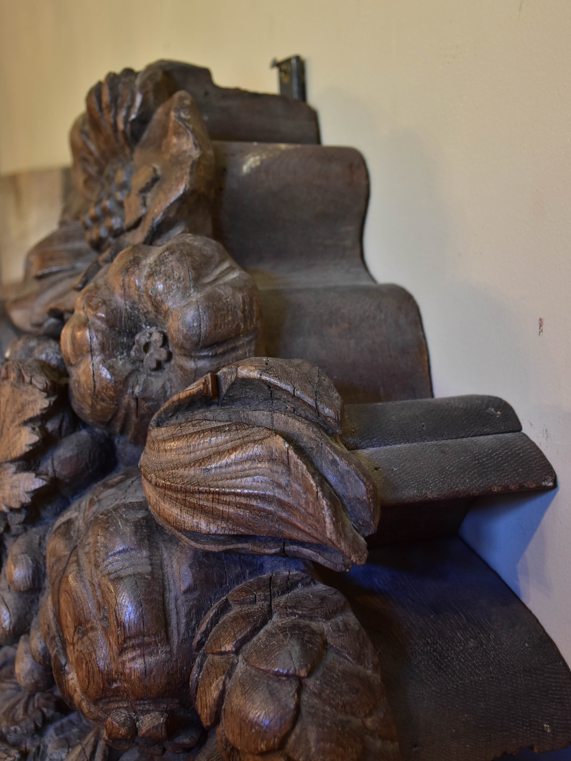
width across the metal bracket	0.7 inches.
